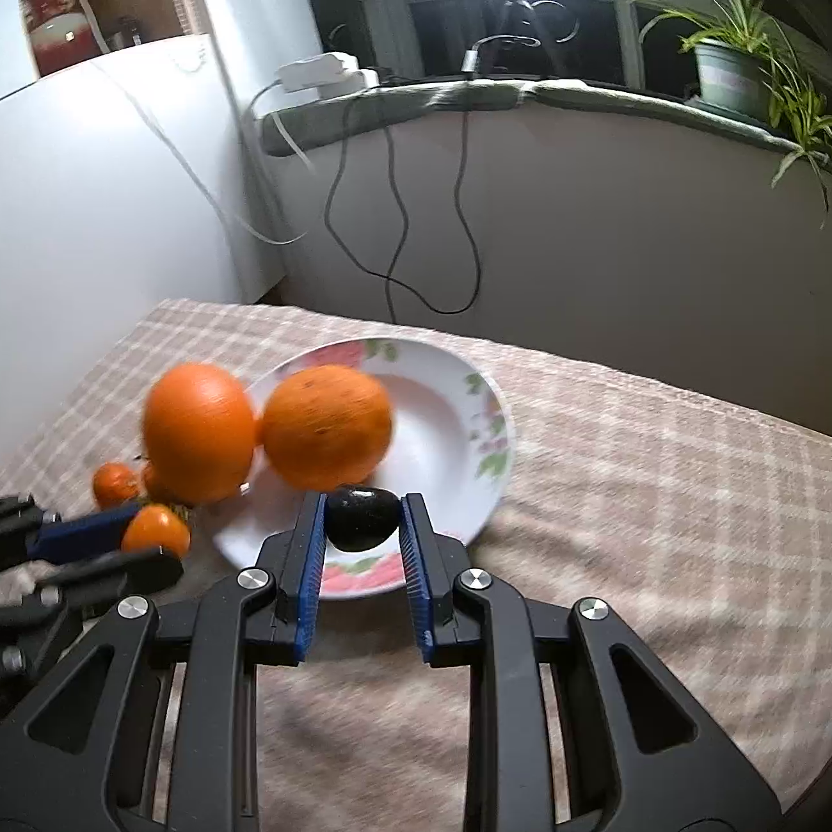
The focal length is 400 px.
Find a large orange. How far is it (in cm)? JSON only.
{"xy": [325, 431], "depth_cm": 18.9}
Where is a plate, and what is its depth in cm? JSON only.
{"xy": [453, 443], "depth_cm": 22.0}
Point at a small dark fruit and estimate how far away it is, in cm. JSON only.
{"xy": [361, 515], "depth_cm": 11.1}
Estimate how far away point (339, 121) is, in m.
0.457
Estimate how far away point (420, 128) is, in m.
0.417
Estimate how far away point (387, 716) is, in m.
0.135
